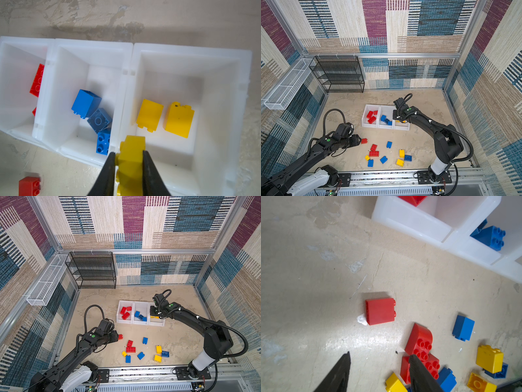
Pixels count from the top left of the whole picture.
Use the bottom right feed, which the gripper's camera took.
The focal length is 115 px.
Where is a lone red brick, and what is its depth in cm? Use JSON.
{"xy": [380, 310], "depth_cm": 15.8}
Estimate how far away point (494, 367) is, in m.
0.234
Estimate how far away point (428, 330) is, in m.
0.201
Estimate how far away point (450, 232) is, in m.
0.154
